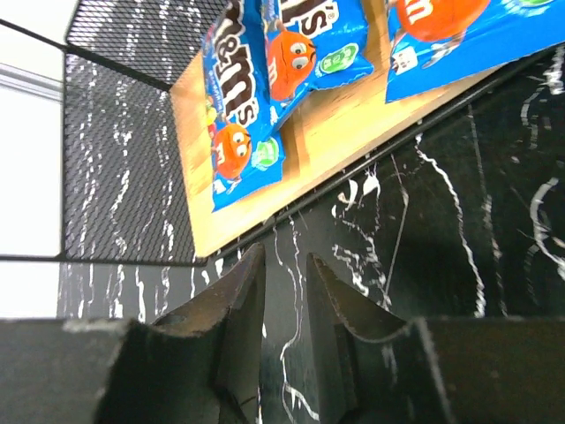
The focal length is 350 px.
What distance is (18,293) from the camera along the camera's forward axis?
52.4 cm

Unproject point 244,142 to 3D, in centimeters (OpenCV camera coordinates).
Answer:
(-2.3, -3.9, 18.6)

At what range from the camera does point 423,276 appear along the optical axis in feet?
0.48

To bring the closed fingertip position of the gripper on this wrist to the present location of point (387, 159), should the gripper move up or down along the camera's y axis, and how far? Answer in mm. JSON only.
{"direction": "up", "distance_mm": 46}

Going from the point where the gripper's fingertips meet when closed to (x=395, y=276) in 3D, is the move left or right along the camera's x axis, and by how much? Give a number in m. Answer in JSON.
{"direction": "right", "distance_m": 0.051}

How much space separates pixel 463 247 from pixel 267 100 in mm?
116

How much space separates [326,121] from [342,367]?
5.24 inches

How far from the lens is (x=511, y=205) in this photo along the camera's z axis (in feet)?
0.42

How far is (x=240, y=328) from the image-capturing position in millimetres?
86

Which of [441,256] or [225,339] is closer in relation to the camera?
[225,339]

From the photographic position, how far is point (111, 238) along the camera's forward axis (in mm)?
390

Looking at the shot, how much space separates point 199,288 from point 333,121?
163 millimetres

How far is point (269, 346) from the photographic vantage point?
20.5cm

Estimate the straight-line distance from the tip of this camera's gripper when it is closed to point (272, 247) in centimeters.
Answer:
6.3

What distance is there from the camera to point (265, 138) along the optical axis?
0.584 feet

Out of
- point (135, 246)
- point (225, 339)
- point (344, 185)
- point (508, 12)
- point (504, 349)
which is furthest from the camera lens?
point (135, 246)

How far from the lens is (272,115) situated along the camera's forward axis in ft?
0.54

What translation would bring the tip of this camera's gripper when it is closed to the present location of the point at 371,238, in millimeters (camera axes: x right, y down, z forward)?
(43, -8, 17)

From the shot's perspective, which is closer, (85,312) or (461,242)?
(461,242)

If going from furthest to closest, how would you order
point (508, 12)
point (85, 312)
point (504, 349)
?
point (85, 312)
point (508, 12)
point (504, 349)

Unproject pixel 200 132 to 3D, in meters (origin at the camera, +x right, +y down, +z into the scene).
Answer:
(-0.062, -0.060, 0.249)

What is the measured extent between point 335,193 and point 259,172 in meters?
0.04

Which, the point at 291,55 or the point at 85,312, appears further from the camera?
the point at 85,312

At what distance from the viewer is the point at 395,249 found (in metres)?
0.16

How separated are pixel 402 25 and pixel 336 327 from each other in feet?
0.38

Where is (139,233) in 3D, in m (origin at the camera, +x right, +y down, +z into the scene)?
(-0.146, 0.018, 0.342)

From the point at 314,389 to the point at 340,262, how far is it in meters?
0.07
